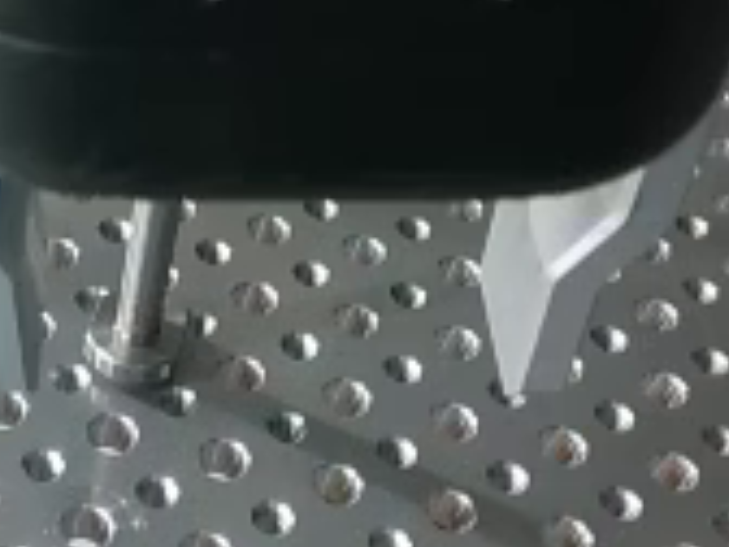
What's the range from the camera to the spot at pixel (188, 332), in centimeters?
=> 24.6 cm
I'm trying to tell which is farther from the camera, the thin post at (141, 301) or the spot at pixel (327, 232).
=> The spot at pixel (327, 232)
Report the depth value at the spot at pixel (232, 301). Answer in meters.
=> 0.253 m
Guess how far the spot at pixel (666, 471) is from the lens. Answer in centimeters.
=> 24.9 cm
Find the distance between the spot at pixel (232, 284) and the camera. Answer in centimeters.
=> 25.6 cm
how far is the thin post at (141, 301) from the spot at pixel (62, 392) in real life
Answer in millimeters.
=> 22 mm
